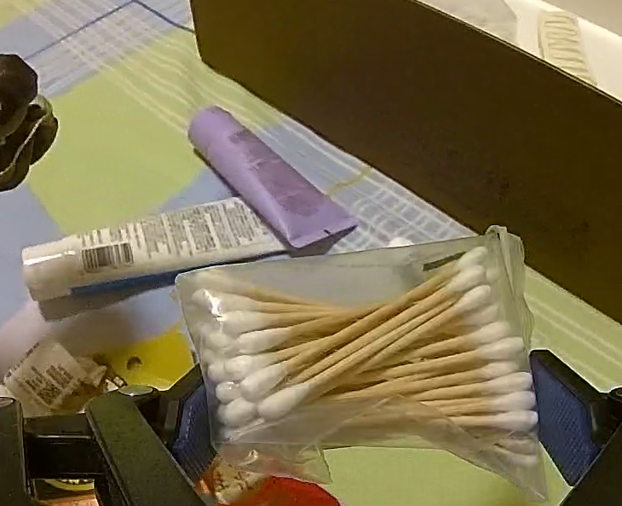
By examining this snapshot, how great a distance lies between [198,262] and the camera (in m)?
0.317

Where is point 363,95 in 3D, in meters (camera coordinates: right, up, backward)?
(0.027, 0.083, -0.329)

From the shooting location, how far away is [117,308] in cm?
31.2

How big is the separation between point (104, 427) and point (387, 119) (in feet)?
0.879

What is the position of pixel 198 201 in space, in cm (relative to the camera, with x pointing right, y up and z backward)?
(-6.3, 2.8, -35.5)

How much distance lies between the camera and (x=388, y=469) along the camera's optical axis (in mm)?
255

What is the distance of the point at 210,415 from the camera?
0.389ft

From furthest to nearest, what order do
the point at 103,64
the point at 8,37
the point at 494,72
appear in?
the point at 8,37 → the point at 103,64 → the point at 494,72

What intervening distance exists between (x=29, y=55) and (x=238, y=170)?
252mm

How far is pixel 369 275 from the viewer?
5.23 inches

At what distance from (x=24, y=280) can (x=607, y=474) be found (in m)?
0.288

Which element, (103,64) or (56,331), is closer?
(56,331)

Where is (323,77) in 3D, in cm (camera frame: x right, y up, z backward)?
(0.6, 9.7, -34.5)

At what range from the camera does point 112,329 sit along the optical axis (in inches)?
11.99

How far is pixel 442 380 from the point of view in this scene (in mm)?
125

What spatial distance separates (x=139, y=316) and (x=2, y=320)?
0.078 m

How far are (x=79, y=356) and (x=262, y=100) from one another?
0.673 ft

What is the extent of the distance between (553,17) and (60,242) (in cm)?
33.0

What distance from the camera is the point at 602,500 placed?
0.211 ft

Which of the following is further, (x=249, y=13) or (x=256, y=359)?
(x=249, y=13)

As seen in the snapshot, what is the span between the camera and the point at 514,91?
25.1 centimetres

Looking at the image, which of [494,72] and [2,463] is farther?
[494,72]

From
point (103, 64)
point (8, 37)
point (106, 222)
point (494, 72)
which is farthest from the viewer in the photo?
point (8, 37)
